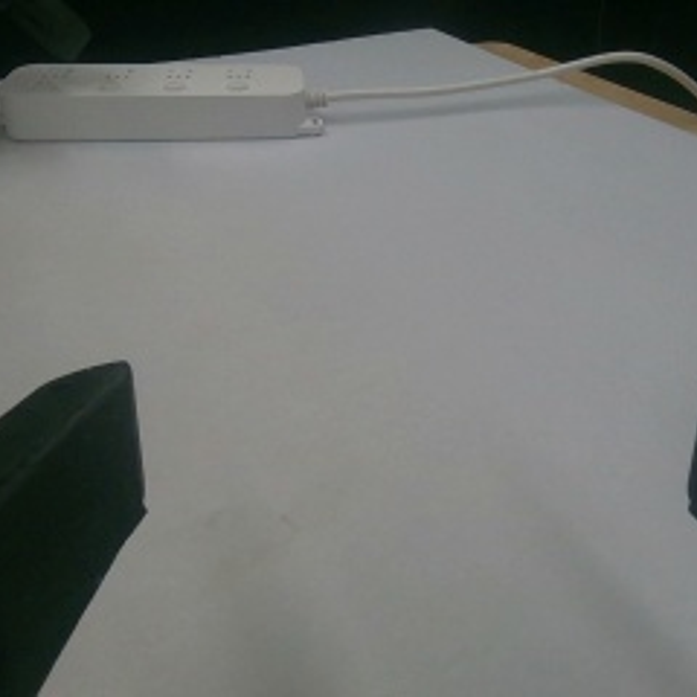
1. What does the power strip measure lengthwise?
That's around 19.8cm.
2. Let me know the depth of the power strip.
It's about 41.8cm away.
